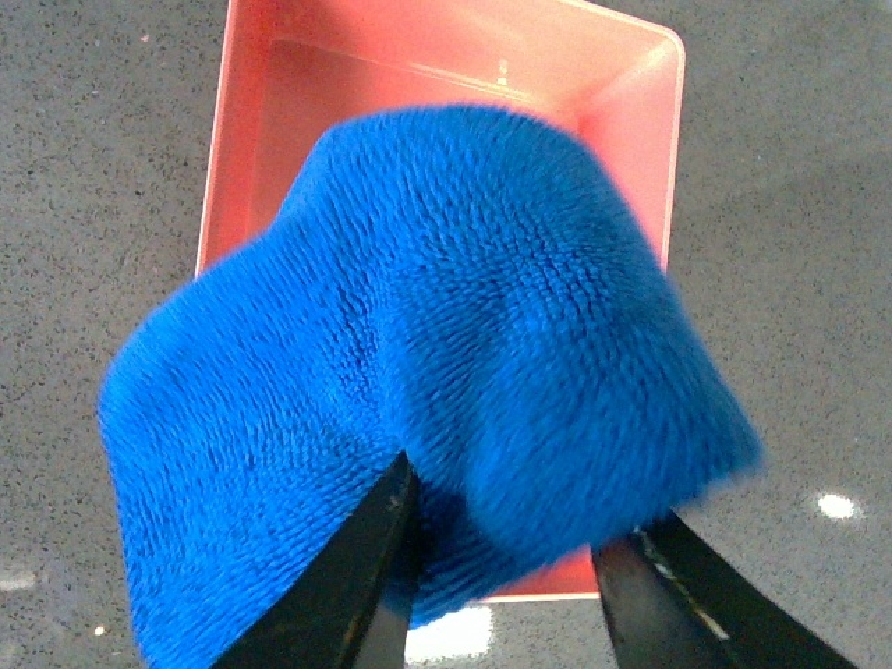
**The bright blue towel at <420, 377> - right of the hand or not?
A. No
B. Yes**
A

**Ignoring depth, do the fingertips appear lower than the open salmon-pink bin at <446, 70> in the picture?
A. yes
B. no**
A

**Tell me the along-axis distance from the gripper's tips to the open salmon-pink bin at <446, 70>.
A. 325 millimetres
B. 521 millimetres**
A

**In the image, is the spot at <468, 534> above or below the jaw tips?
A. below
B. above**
A

